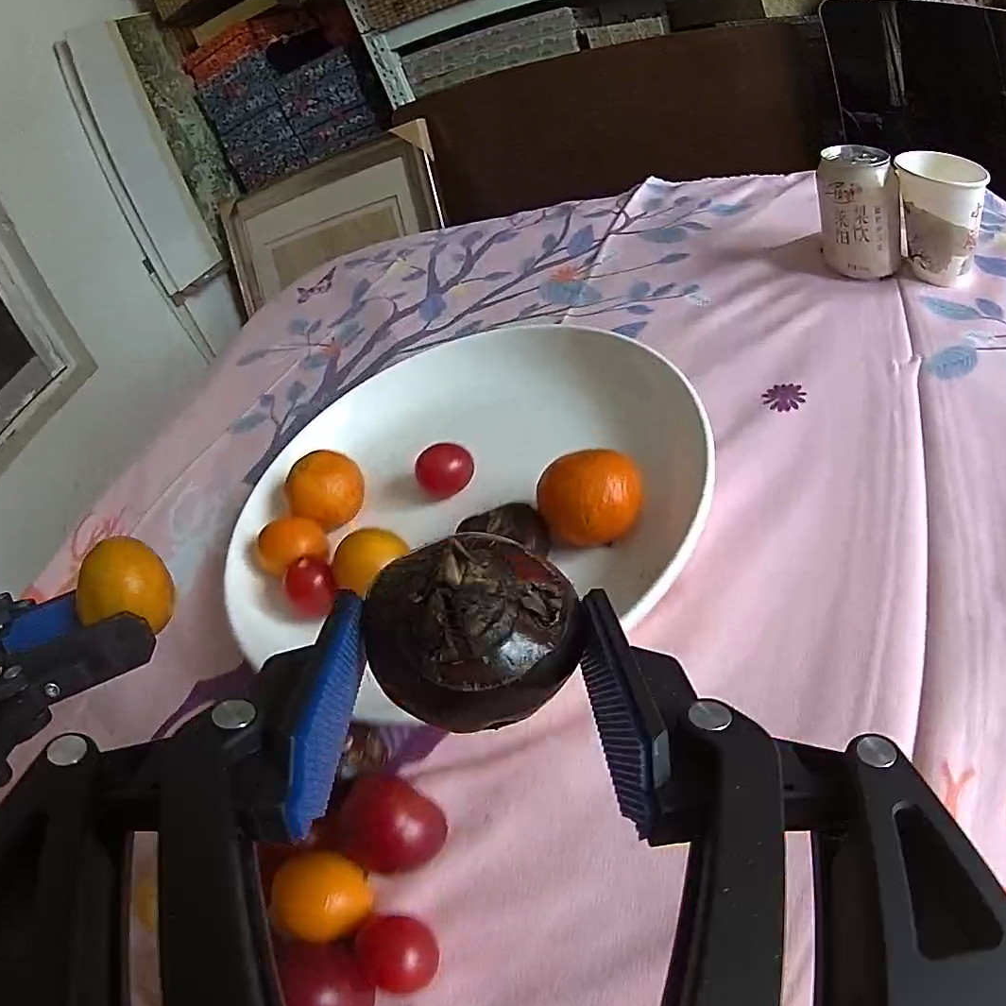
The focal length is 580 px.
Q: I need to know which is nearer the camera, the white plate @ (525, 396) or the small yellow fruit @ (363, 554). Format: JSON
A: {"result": "small yellow fruit"}
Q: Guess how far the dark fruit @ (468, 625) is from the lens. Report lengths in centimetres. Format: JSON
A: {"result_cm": 10.3}
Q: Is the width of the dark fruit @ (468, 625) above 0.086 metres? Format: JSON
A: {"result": false}
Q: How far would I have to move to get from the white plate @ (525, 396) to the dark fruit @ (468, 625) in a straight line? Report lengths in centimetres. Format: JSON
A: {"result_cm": 26.0}
